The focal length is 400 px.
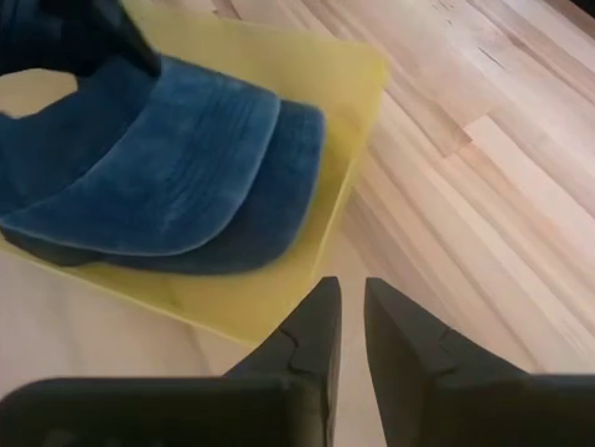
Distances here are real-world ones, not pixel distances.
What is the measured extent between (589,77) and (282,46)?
0.792 ft

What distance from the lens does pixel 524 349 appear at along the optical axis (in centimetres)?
22.6

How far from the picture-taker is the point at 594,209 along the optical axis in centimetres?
25.2

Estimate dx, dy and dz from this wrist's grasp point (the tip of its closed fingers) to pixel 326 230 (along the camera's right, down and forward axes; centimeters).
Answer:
(0.4, -1.4, 16.1)

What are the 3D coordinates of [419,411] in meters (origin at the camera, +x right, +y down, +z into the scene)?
(0.021, 0.032, 0.067)

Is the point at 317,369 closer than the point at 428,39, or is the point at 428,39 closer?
the point at 317,369

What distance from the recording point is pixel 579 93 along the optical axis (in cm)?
28.7

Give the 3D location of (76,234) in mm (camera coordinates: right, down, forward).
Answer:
(-121, 6, 226)

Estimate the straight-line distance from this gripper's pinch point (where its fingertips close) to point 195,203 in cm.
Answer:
14.6

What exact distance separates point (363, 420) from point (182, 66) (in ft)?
0.765

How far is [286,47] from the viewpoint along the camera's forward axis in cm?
33.5

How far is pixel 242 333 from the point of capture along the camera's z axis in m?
0.250

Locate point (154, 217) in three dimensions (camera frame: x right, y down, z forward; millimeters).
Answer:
(-80, -3, 229)

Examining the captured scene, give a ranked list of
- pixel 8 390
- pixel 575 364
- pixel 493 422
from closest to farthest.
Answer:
pixel 493 422 → pixel 575 364 → pixel 8 390

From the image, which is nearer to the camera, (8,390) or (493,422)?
(493,422)

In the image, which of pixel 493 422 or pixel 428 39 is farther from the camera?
pixel 428 39

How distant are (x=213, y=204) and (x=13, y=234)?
4.47 inches

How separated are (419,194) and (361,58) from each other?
0.128 m

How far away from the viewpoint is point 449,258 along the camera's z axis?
25.2 centimetres

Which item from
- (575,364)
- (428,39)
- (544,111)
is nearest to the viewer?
(575,364)

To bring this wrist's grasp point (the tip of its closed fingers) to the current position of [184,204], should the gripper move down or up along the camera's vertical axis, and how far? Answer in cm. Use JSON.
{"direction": "up", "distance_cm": 3.0}

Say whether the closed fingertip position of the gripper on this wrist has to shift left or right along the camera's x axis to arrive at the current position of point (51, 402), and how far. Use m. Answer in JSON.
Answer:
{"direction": "left", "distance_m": 0.037}

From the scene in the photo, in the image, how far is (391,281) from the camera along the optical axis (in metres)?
0.251

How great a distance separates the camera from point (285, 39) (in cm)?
33.8

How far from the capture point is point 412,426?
7.0 cm

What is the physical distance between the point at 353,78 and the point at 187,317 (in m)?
0.216

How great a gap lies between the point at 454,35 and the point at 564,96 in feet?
0.324
